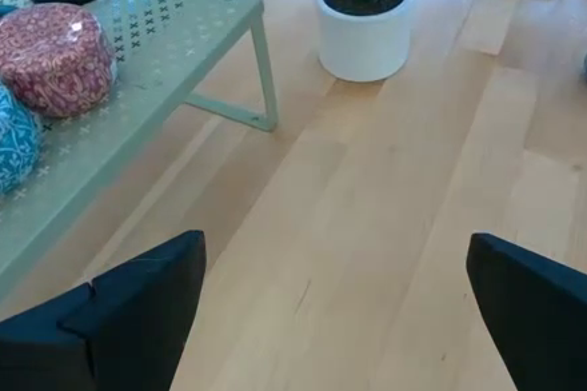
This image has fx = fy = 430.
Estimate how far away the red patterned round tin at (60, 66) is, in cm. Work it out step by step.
Physical size: about 6.7 cm
Opposite edges: (19, 11), (91, 107)
Size in pixels = sqrt((91 - 19)^2 + (107 - 11)^2) = 120 px
Depth = focal length * physical size / size in pixels = 430 * 6.7 / 120 = 24.0 cm
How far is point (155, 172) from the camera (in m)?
0.400
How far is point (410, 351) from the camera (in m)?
0.289
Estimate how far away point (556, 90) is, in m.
0.415
